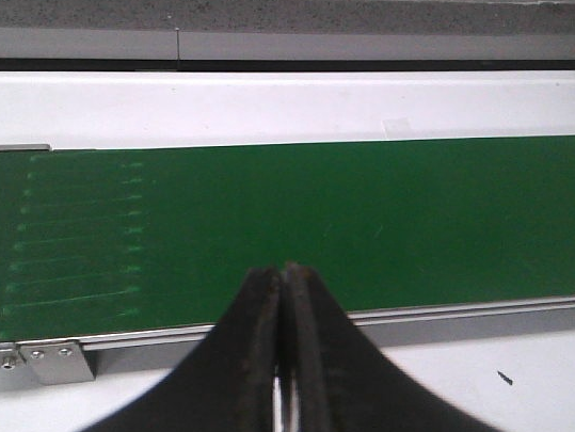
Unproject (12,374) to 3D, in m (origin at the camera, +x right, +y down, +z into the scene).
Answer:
(-0.188, 0.108, 0.365)

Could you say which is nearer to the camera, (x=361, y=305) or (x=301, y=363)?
(x=301, y=363)

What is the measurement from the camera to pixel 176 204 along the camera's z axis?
0.377 meters

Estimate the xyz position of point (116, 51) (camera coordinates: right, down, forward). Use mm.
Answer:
(-176, -170, 531)

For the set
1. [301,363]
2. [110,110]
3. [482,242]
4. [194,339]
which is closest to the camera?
[301,363]

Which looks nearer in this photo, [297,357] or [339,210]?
[297,357]

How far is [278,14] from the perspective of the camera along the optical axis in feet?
1.654

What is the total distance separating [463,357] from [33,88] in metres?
0.465

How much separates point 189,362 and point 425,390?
0.033 meters

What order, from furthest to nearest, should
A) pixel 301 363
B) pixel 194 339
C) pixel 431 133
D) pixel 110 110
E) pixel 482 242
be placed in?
1. pixel 431 133
2. pixel 110 110
3. pixel 482 242
4. pixel 194 339
5. pixel 301 363

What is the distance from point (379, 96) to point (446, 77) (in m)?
0.095

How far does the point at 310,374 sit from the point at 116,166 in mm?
342

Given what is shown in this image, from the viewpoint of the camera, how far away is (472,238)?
391mm

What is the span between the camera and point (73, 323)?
320 millimetres

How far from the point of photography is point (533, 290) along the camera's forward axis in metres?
0.372

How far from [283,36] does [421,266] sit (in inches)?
11.60

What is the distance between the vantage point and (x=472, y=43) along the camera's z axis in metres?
0.579

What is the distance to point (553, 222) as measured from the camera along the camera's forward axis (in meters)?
0.408

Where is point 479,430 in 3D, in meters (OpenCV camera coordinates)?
(0.022, 0.025, 0.063)

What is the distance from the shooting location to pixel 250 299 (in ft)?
0.333

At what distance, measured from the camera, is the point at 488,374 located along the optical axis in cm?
40.8

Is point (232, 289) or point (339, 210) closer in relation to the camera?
point (232, 289)

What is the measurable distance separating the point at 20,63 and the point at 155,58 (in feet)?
0.444
